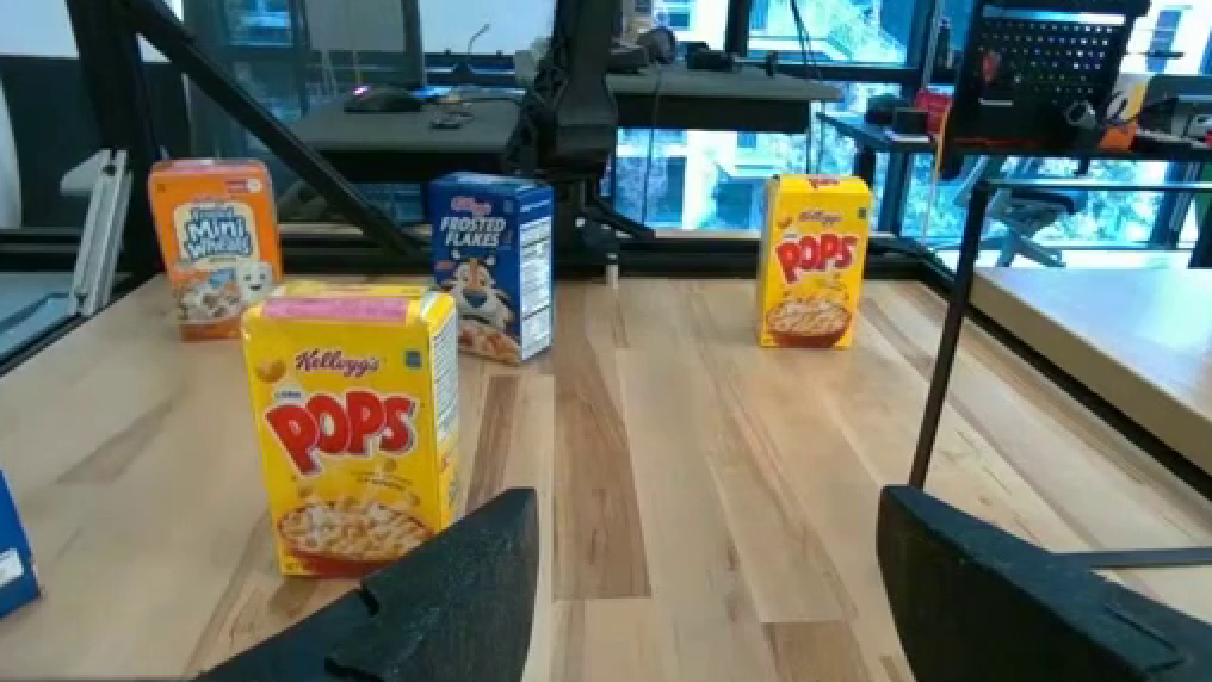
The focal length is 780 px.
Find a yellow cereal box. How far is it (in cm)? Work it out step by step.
Location: (351, 358)
Opposite edges: (257, 430), (455, 427)
Size in pixels = sqrt((455 - 257)**2 + (430 - 427)**2) = 198 px
True size ~ 7.8 cm
Depth = focal length * true size / size in pixels = 780 * 7.8 / 198 = 30.7 cm
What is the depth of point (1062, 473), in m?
0.450
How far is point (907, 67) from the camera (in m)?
3.767
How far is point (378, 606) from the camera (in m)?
0.070
